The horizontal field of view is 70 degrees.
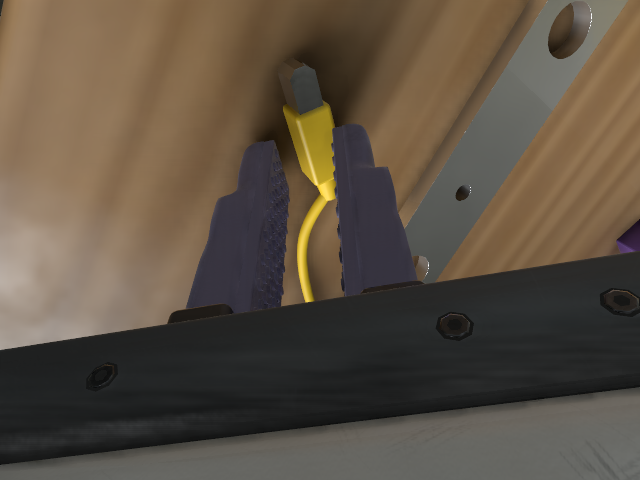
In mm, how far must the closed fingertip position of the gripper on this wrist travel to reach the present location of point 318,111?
18

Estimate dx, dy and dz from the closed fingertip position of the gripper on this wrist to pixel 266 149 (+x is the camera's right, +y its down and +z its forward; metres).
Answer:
(-0.013, -0.002, -0.010)

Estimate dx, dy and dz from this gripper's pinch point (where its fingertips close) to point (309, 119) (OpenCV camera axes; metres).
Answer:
(0.000, -0.010, -0.012)

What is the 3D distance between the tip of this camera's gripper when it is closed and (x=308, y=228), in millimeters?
30

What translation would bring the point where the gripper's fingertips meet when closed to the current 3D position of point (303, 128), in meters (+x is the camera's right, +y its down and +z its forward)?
(-0.002, -0.008, -0.011)

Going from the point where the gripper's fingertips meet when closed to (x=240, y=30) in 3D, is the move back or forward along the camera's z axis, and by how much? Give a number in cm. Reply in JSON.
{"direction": "back", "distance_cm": 2.0}

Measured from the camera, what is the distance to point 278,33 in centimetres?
13.5

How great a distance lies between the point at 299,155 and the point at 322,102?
0.02 m

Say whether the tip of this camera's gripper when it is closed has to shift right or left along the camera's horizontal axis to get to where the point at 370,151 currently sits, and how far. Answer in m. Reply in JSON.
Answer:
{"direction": "right", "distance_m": 0.018}

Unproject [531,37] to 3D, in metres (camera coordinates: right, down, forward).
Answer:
(0.076, -0.072, 0.162)

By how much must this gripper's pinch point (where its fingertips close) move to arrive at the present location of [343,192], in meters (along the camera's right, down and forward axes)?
(0.009, 0.015, -0.037)

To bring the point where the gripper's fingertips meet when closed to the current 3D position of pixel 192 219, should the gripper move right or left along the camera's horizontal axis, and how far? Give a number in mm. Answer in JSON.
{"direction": "left", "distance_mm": 41}

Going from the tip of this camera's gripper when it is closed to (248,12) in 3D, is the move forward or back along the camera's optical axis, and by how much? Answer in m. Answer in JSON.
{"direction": "back", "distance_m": 0.021}

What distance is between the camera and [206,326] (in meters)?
0.07

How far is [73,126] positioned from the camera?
12.7 cm

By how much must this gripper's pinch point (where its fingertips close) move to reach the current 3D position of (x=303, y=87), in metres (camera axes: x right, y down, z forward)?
(-0.001, -0.018, -0.017)

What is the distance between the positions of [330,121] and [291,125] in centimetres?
1.3

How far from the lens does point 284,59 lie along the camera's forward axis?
0.459 ft

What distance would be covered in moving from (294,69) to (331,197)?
4.8 centimetres

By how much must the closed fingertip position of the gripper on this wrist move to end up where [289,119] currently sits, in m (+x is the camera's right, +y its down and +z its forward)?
(-0.006, -0.012, -0.006)
